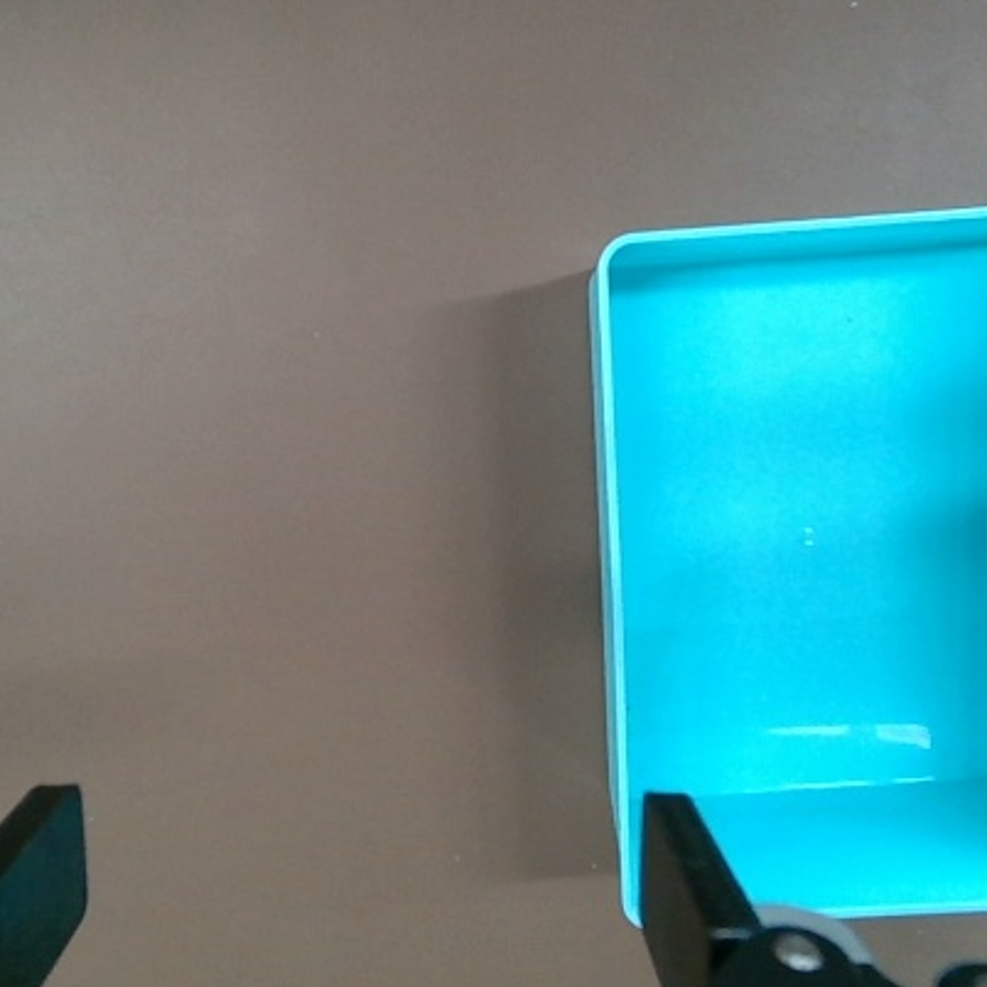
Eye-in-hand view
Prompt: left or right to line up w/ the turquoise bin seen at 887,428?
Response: Going by the photo, right.

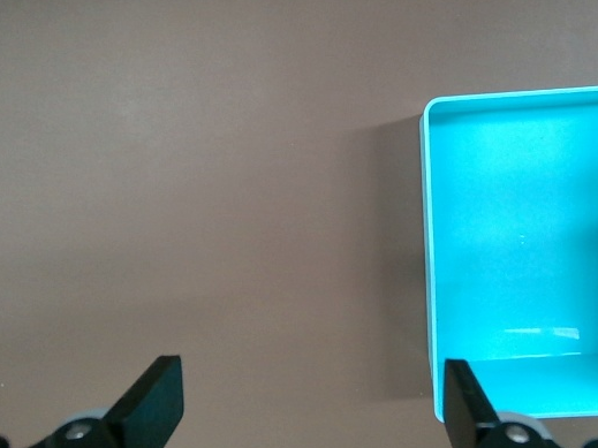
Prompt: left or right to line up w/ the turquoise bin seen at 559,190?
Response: Going by the photo, right.

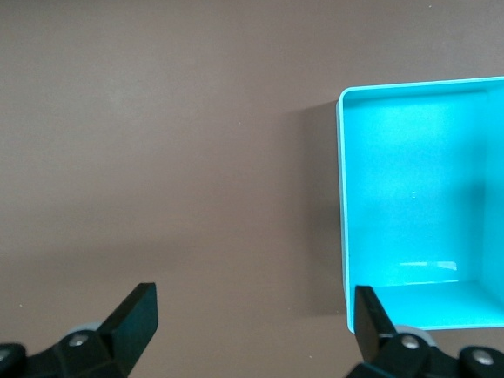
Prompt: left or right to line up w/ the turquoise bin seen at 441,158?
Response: Going by the photo, right.

